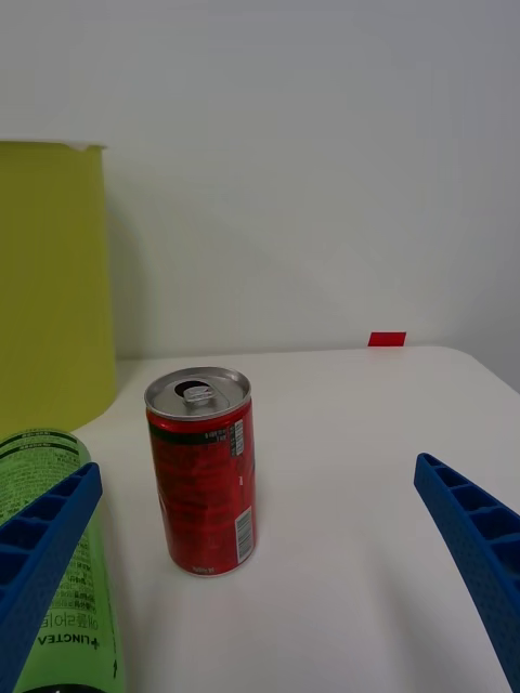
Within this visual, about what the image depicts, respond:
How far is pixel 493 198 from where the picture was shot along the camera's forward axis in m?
0.452

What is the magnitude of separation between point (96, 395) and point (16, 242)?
0.151 metres

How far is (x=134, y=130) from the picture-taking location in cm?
41.0

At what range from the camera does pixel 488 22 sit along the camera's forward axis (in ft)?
1.267

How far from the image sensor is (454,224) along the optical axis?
1.519 ft

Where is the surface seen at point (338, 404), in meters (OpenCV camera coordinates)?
(0.075, 0.053, 0.399)

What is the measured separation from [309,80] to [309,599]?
42.5 centimetres

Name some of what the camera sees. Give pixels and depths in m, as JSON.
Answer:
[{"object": "can", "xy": [202, 472], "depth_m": 0.199}]

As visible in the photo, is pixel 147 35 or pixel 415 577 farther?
pixel 147 35

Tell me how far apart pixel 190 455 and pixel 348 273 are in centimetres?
34.4

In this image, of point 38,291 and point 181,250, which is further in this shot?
point 181,250

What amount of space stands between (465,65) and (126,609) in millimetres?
515

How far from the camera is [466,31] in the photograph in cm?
38.8

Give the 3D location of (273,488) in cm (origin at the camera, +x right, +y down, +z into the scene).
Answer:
(1.0, 9.8, 29.5)

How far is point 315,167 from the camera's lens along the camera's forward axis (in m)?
0.433

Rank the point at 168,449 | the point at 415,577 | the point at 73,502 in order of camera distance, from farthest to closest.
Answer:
the point at 415,577 > the point at 168,449 > the point at 73,502

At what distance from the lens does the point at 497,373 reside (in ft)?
1.775

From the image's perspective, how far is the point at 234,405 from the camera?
19.8cm
